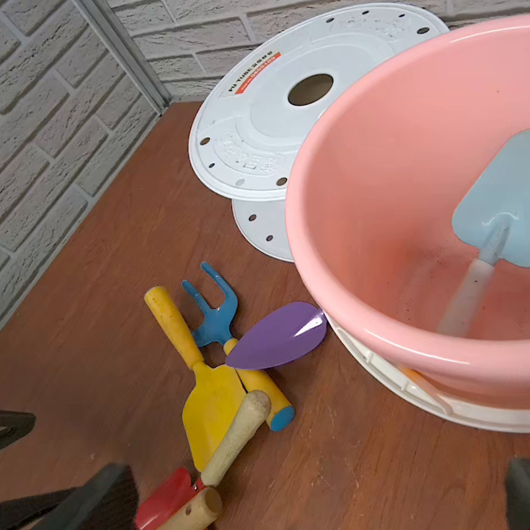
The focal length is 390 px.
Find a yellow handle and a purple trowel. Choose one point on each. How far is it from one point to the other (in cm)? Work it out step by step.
Yellow handle: pixel (158, 300), depth ≈ 42.2 cm
Purple trowel: pixel (288, 333), depth ≈ 38.6 cm
Offset in the image plane ≈ 14.7 cm
Depth offset = 42.2 - 38.6 = 3.6 cm
Straight-line distance = √(offset in the image plane² + depth offset²) = √(14.7² + 3.6²) = 15.1 cm
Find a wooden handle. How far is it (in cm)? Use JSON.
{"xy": [196, 515], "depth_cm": 29.4}
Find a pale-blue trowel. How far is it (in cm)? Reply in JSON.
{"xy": [506, 219], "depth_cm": 28.9}
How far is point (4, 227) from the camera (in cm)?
63.5
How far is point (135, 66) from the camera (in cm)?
77.7
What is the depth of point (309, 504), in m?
0.305
